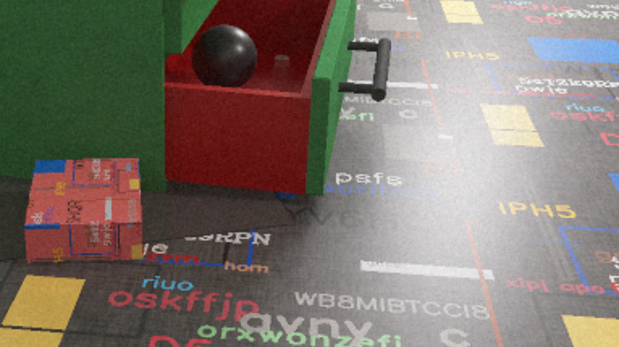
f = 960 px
(1) Answer this for the image: the box at (84, 210) closer to the camera than the point at (210, 63)?
Solution: Yes
(2) Which of the ball at (223, 57) and the point at (8, 126) is the camera farther from?
Solution: ball at (223, 57)
(3) What distance is the point at (522, 39) from the camera at, in inches? Number only.
Solution: 40.0
(4) Give me the range from the camera to the point at (122, 62). Answer in inches. Number only.
Solution: 24.8
(5) What distance separates the point at (183, 63) from the camera, in inches? Number only.
Solution: 34.7
(6) What's the z-distance of the point at (44, 10) from the camera, in inches? Number only.
Solution: 24.3
(7) What's the 3D distance the ball at (223, 57) to the box at (84, 210), in inches? Number only.
Solution: 9.7
(8) What's the distance to the point at (63, 147) from the camera position, in inches? Number only.
Solution: 26.1
